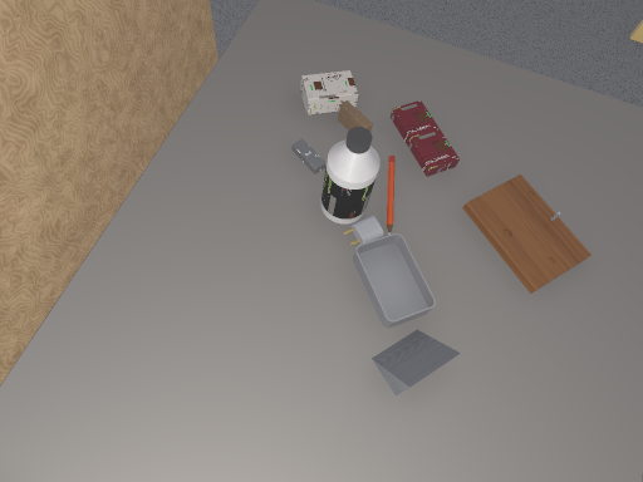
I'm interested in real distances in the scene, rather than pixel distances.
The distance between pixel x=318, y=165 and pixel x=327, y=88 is 0.13m.
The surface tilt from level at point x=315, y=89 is 0 deg.
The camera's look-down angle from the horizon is 64 deg.
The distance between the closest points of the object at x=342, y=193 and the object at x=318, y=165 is 0.03m.
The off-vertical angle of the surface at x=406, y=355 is 38 deg.
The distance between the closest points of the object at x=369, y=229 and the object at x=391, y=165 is 0.01m.
